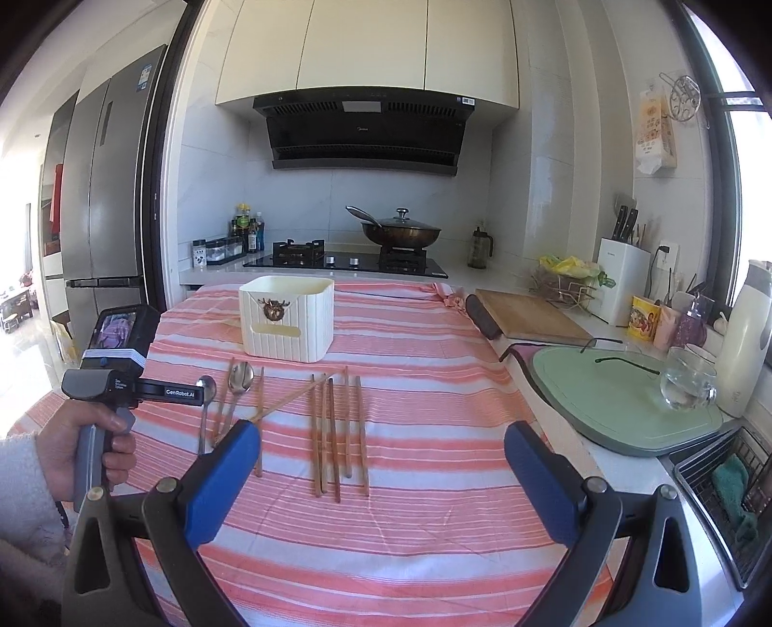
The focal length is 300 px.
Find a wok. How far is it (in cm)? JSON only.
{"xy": [400, 231], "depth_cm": 103.6}
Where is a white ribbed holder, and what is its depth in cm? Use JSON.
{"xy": [301, 333], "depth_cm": 49.4}
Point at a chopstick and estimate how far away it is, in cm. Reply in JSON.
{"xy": [360, 405], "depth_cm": 41.1}
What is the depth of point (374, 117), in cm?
103.6
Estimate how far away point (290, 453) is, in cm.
31.3
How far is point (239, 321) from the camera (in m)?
0.652
